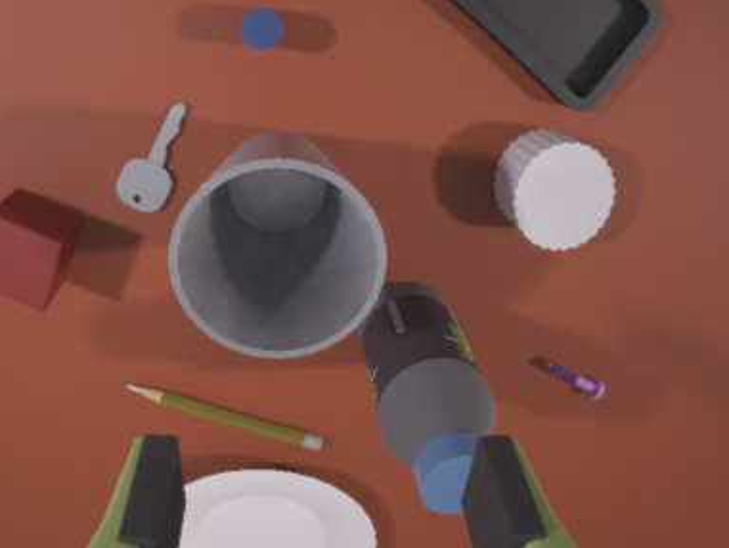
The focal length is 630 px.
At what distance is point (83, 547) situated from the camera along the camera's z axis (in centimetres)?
37.5

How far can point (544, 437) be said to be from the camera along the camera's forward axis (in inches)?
14.83

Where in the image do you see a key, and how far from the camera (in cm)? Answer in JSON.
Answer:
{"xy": [150, 169], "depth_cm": 27.2}

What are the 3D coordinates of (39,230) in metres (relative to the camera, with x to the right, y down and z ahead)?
(-0.139, -0.019, 0.246)

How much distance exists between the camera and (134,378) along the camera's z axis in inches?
12.68

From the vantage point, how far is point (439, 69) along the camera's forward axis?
274 mm

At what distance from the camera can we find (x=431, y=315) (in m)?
0.287

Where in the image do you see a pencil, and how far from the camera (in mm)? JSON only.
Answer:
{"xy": [230, 418], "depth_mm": 331}

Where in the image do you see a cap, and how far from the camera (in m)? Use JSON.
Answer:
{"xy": [261, 29], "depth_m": 0.234}

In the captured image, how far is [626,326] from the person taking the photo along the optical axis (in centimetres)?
34.9

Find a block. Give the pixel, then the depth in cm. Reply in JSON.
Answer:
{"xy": [27, 248], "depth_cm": 24.5}

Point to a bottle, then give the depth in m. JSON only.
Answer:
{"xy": [425, 389], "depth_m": 0.239}

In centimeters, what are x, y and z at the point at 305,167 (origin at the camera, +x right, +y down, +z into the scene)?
(-1.8, -3.3, 19.2)

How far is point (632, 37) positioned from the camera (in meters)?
0.267

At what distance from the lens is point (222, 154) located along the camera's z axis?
27.8cm

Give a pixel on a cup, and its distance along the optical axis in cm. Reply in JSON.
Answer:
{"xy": [278, 251], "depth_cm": 27.7}
